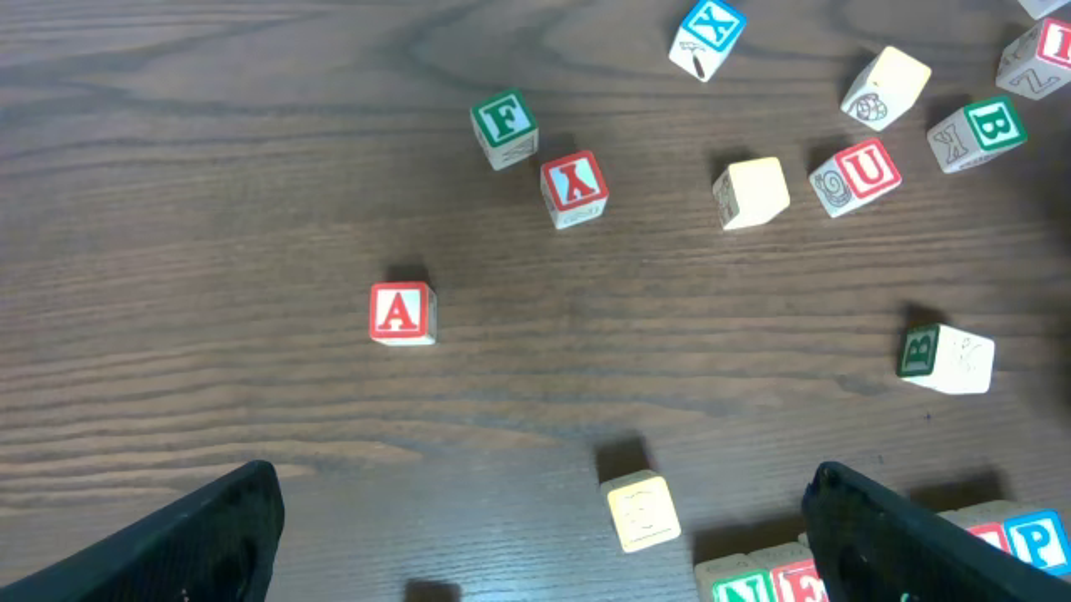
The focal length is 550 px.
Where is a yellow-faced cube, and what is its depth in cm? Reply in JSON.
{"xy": [638, 492], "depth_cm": 27.2}
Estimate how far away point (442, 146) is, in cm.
34.1
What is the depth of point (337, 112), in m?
0.345
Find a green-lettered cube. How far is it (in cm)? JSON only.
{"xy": [504, 119], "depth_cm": 31.1}
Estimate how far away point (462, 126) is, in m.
0.344
